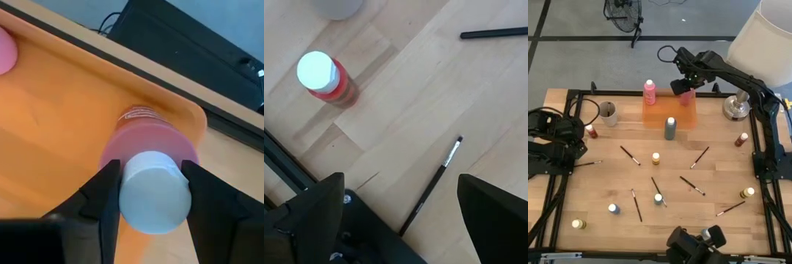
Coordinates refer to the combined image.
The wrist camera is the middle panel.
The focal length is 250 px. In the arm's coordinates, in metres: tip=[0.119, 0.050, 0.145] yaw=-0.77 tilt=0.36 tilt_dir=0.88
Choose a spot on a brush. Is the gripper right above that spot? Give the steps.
Brush: at (433, 184)
Going straight down, the gripper lands at: (392, 160)
Error right in the image ≈ 0.043 m
Error up in the image ≈ -0.026 m
Image right, in the arm's axes = (cos(yaw), sin(yaw)) = (cos(-0.77), sin(-0.77)) = (0.718, -0.696)
Image up, in the arm's axes = (-sin(yaw), cos(yaw)) = (0.696, 0.718)
Move = error right × image right + error up × image up = 0.043 × (0.718, -0.696) + (-0.026) × (0.696, 0.718) = (0.013, -0.049) m
Goal = tip + move = (0.119, 0.050) + (0.013, -0.049) = (0.132, 0.001) m
Length of the move = √(0.013² + (-0.049)²) = 0.051 m
Lined up (within 0.02 m)? 0.051 ≥ 0.02, so no
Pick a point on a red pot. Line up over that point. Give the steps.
Red pot: at (318, 73)
Going straight down, the gripper lands at: (392, 160)
Error right in the image ≈ -0.054 m
Error up in the image ≈ 0.067 m
Image right, in the arm's axes = (cos(yaw), sin(yaw)) = (cos(-0.77), sin(-0.77)) = (0.718, -0.696)
Image up, in the arm's axes = (-sin(yaw), cos(yaw)) = (0.696, 0.718)
Move = error right × image right + error up × image up = -0.054 × (0.718, -0.696) + 0.067 × (0.696, 0.718) = (0.008, 0.086) m
Goal = tip + move = (0.119, 0.050) + (0.008, 0.086) = (0.127, 0.136) m
Length of the move = √(0.008² + 0.086²) = 0.086 m
Already lined up (within 0.02 m)? 0.086 ≥ 0.02, so no
